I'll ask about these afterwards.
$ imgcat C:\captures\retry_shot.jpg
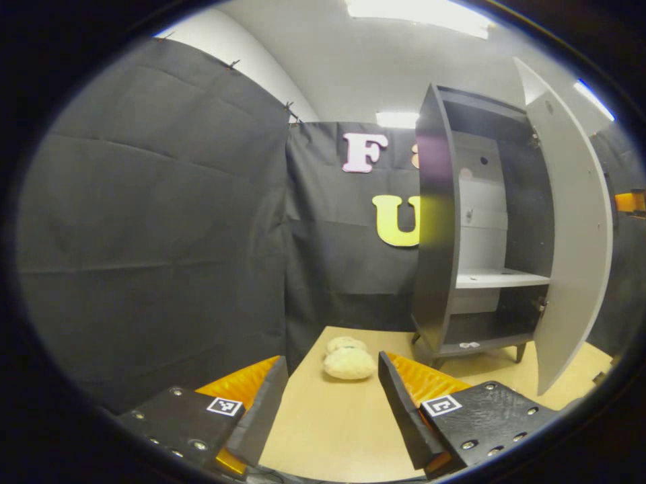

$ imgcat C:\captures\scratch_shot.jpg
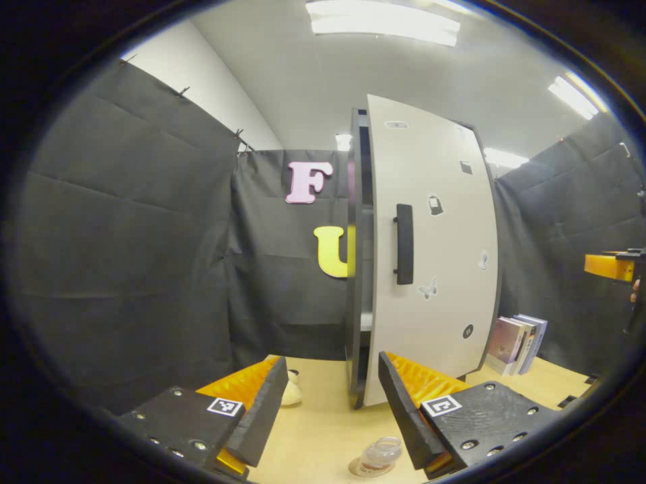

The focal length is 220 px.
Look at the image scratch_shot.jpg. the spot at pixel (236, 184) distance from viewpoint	91.5 cm.
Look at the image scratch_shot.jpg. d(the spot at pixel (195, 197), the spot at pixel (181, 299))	44.2 cm.
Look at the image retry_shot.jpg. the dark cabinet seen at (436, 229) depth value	56.3 cm.
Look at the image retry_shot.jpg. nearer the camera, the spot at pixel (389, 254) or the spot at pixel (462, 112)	The spot at pixel (462, 112).
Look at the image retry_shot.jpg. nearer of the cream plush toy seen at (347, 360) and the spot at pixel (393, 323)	The cream plush toy seen at (347, 360).
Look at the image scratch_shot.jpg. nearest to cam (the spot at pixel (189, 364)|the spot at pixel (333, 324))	The spot at pixel (189, 364).
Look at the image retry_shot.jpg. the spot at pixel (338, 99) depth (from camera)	267.2 cm.
